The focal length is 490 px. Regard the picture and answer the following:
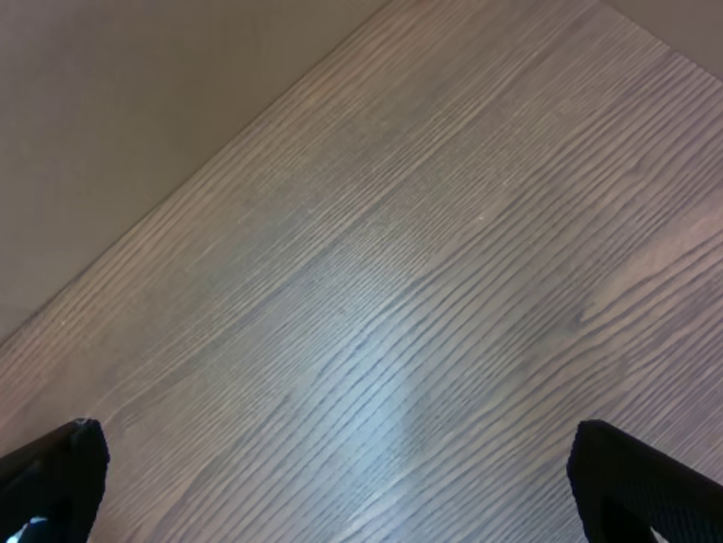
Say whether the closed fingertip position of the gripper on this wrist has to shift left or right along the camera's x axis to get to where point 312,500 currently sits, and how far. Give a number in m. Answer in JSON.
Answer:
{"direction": "left", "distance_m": 0.038}

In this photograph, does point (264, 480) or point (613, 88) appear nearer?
point (264, 480)

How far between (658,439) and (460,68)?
0.392 meters

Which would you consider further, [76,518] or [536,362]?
[536,362]

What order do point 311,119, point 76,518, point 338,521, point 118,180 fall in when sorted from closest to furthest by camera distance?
point 76,518 < point 338,521 < point 118,180 < point 311,119

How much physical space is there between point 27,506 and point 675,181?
0.530 meters

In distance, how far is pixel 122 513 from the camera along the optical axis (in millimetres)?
459

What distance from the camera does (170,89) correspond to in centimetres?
42.8

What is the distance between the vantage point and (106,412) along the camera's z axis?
1.588 feet

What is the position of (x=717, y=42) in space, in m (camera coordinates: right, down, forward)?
(0.326, -0.210, 0.467)

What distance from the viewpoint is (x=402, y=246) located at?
0.483 metres

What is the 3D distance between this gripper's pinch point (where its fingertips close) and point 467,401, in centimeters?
37.0

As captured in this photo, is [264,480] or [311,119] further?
[311,119]

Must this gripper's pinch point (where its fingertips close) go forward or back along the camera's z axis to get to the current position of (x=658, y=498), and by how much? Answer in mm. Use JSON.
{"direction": "back", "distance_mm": 23}

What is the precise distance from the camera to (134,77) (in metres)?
0.392

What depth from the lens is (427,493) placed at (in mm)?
428

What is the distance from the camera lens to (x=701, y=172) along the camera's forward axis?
46.2 cm

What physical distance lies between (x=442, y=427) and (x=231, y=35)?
1.308ft

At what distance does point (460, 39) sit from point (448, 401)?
374 mm

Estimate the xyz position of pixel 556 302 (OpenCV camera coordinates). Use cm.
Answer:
(17.5, 2.8, 45.2)

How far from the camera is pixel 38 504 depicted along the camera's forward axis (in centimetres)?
7.3

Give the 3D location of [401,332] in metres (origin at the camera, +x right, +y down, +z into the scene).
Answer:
(0.037, 0.057, 0.464)

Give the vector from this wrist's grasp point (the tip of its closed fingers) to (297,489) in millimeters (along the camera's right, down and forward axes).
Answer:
(-53, 165, 348)

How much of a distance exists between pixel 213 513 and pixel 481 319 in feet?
1.012

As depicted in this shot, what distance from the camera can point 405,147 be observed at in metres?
0.506

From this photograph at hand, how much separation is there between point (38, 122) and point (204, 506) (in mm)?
363

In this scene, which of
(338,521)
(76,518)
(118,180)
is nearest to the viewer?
(76,518)
